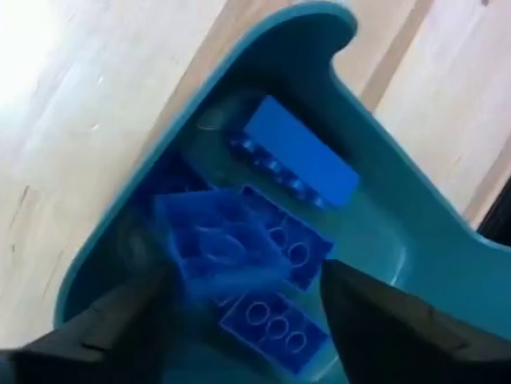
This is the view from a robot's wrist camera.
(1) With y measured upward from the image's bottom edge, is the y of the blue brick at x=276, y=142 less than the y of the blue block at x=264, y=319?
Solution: no
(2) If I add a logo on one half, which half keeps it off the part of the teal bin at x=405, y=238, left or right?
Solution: left
